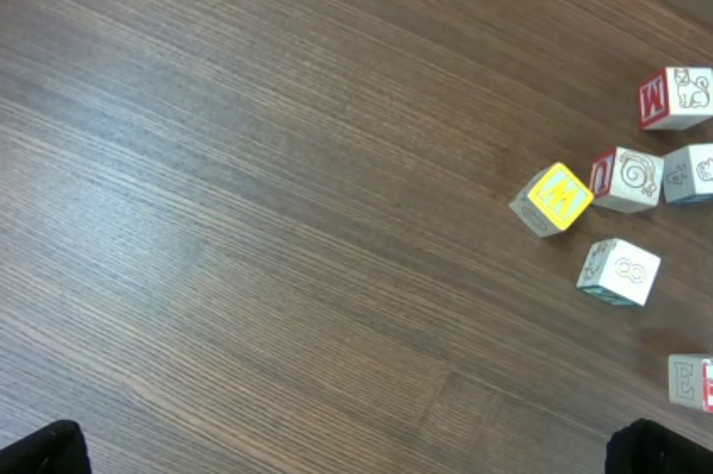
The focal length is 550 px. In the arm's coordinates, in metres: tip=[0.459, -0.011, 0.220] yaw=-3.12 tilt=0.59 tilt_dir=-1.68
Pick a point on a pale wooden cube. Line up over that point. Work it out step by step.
Pale wooden cube: at (625, 170)
Going straight down, the gripper lands at: (323, 363)
Gap right in the picture ≈ 0.173 m
Gap up in the picture ≈ 0.113 m
Picture right, in the arm's axes = (cos(yaw), sin(yaw)) = (cos(-3.12), sin(-3.12)) = (-1.000, -0.022)
Picture up, in the arm's axes = (-sin(yaw), cos(yaw)) = (0.022, -1.000)
Move = gap right × picture right + gap up × picture up = 0.173 × (-1.000, -0.022) + 0.113 × (0.022, -1.000) = (-0.171, -0.117) m
Goal = tip + move = (0.459, -0.011) + (-0.171, -0.117) = (0.288, -0.128) m
Length of the move = √((-0.171)² + (-0.117)²) = 0.207 m
Lined up before moving (within 0.02 m)? 0.207 ≥ 0.02, so no
